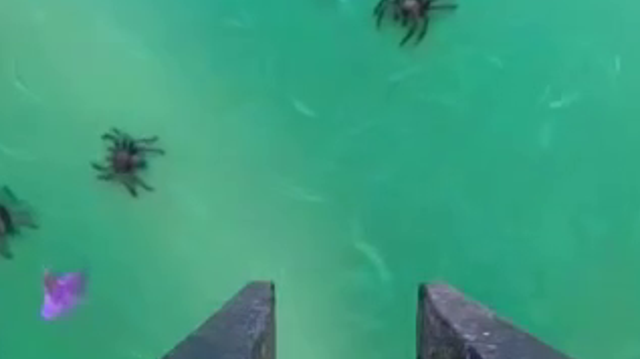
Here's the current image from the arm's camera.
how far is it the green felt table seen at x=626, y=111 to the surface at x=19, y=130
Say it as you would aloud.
two hundred sixty-seven millimetres
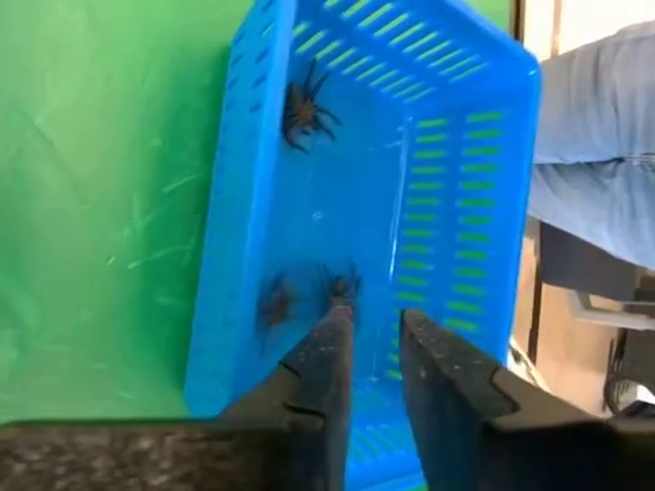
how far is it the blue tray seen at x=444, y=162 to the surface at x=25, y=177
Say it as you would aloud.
one hundred forty-two millimetres
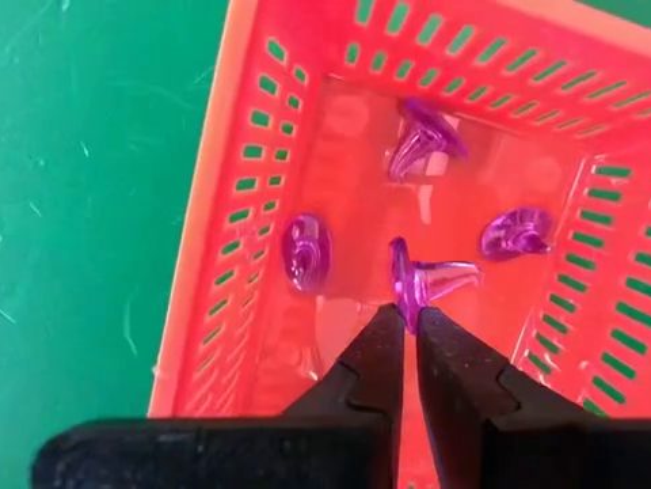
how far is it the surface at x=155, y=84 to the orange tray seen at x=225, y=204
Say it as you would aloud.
sixty-six millimetres
